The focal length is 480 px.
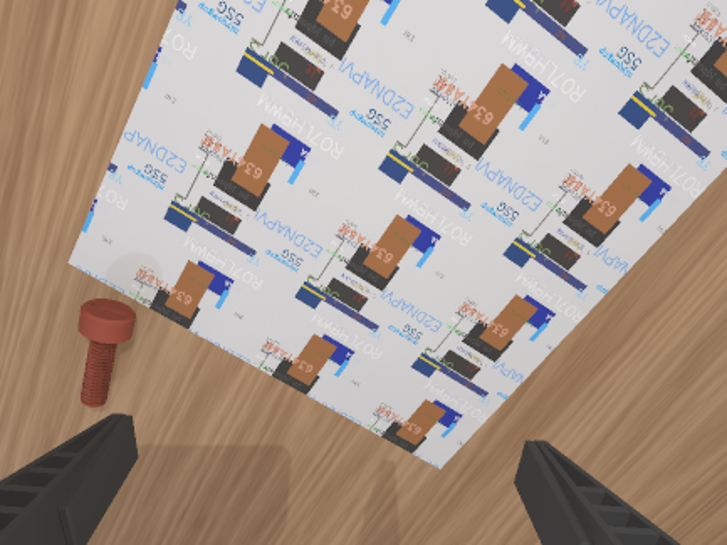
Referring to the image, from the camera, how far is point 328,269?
0.215 metres

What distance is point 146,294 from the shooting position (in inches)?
8.37

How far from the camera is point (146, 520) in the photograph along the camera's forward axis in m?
0.250

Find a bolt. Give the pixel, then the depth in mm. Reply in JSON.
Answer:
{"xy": [104, 332], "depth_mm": 193}

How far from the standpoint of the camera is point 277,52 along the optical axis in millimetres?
190

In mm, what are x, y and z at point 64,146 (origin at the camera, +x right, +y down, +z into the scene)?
(-123, -49, 193)

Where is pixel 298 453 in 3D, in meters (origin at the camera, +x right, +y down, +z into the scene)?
(-0.036, 0.098, 0.243)

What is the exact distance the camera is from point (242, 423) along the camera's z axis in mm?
235

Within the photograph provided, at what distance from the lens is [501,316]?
227 mm

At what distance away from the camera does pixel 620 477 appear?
25.8cm

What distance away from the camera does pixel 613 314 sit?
230mm
